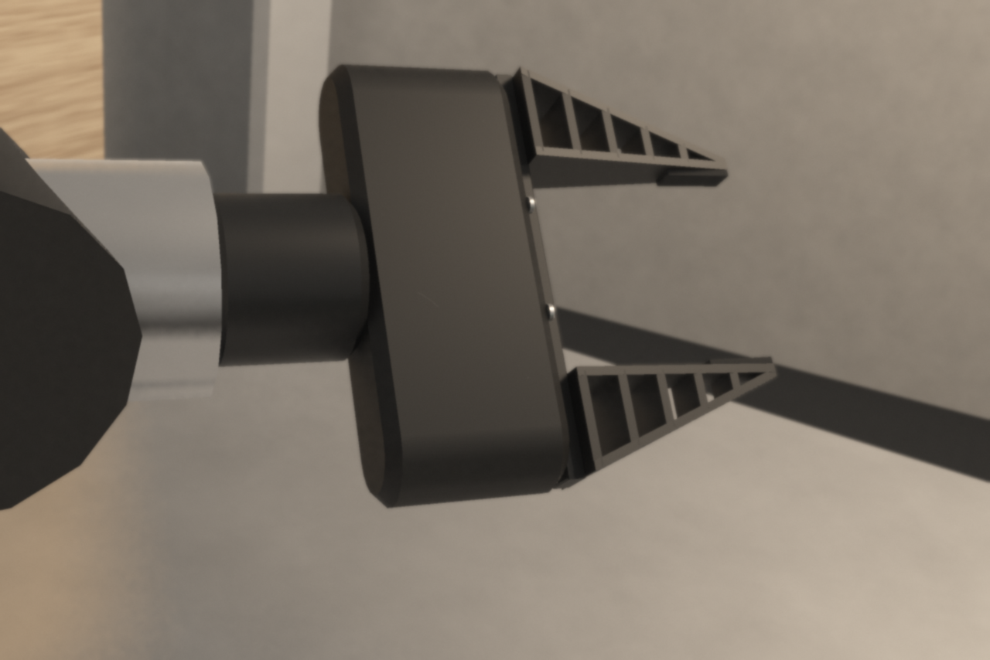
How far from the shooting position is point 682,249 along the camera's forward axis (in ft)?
7.695

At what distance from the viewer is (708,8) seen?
2.168 m

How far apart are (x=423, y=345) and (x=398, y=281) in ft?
0.063

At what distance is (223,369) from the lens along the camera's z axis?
2.420ft

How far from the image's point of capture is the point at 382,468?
324mm

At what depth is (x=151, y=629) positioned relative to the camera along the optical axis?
51.9 cm

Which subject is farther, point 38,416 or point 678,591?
point 678,591

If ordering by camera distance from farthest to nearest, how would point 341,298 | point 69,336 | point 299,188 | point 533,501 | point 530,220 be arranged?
point 299,188
point 533,501
point 530,220
point 341,298
point 69,336

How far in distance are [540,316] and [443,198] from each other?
44 millimetres

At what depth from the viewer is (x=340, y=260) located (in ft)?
1.061

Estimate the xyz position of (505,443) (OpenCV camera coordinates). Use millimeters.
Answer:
(3, 31, 330)

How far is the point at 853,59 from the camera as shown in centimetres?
211.0

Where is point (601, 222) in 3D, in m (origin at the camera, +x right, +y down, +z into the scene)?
(0.207, -0.210, 2.386)

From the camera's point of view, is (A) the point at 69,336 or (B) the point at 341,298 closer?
(A) the point at 69,336

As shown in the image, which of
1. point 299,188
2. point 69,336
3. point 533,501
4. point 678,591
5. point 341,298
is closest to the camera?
point 69,336

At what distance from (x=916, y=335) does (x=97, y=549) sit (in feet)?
6.337

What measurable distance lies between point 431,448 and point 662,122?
6.626ft

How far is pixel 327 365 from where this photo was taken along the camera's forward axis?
2.487ft

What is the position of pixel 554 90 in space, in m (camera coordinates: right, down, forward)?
(0.019, -0.075, 0.383)

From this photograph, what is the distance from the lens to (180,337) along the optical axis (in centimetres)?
30.3

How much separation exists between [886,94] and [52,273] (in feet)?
6.659

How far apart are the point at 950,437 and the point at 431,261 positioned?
6.597 ft

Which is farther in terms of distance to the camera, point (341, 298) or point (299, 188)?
point (299, 188)
